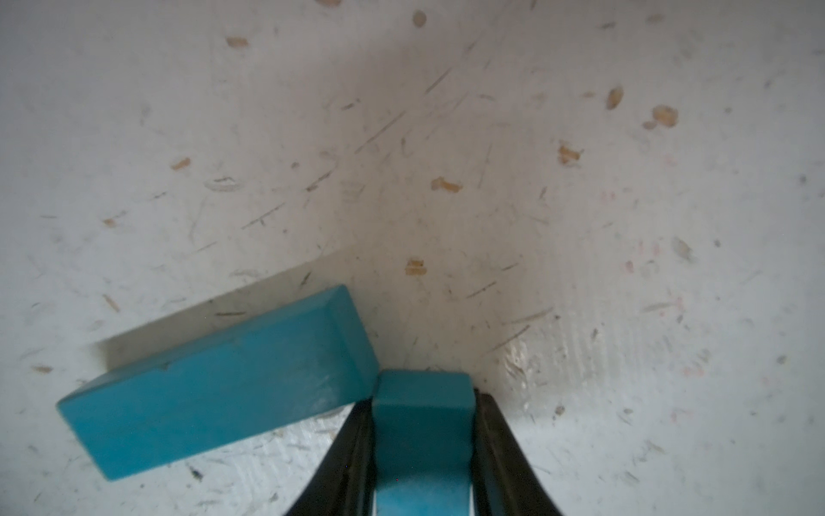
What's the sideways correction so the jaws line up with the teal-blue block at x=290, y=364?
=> Around 3.3 centimeters to the left.
